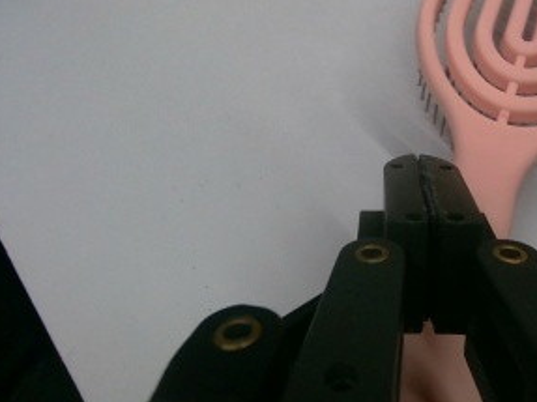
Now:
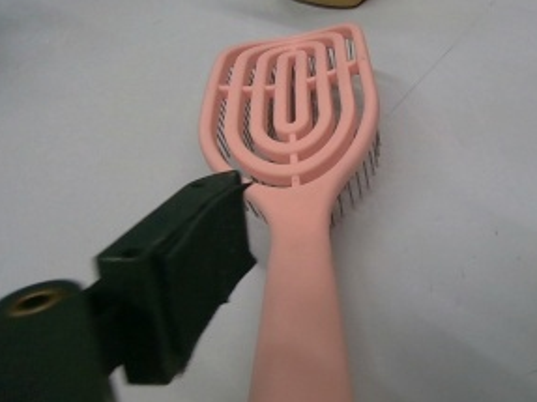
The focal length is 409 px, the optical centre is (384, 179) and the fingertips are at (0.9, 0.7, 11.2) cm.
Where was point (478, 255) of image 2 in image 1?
out of view
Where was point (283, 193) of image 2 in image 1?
[484, 124]
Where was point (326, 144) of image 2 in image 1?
out of view
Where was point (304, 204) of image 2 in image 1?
[502, 149]
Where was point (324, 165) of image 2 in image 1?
out of view
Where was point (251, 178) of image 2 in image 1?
[456, 88]
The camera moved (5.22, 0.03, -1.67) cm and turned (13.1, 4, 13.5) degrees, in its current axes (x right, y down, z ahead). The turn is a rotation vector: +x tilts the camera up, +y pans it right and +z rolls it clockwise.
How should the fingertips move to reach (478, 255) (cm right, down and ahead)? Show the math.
In image 1: out of view, so can't triangulate
Depth by eye ≈ 15.0 cm
Right of the camera = (x - centre x) · depth / focal length = (478 - 384) · 15.0 / 409 = 3.4 cm
Down from the camera = (y - centre y) · depth / focal length = (255 - 179) · 15.0 / 409 = 2.8 cm
From the fingertips = (right, down, depth) - fingertips = (3.4, 2.8, 15.0) - (0.9, 0.7, 11.2) = (2.5, 2.1, 3.8) cm
Is that point where the fingertips would close? no
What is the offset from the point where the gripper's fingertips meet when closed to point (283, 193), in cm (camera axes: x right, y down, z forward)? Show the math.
In image 1: (484, 124)
Lens distortion: small
With the camera's turn undone = (484, 124) rotated by (-13.1, -4, -13.5) degrees = (449, 199)
Disparity in x = 449 - 283 = 166 px
Pixels from centre = 449 - 384 = 65 px
Depth = (focal length · move right - pixels from centre · move ahead) / disparity = (409 · 5.22 - 65 · (-1.67)) / 166 = (2134.98 - (-108.55)) / 166 = 2243.53 / 166 = 13.5 cm
Right of the camera = (x - centre x) · depth / focal length = (283 - 384) · 13.5 / 409 = -3.3 cm
Down from the camera = (y - centre y) · depth / focal length = (193 - 179) · 13.5 / 409 = 0.5 cm
From the fingertips = (right, down, depth) - fingertips = (-3.3, 0.5, 13.5) - (0.9, 0.7, 11.2) = (-4.2, -0.2, 2.3) cm
Is that point where the fingertips would close? no
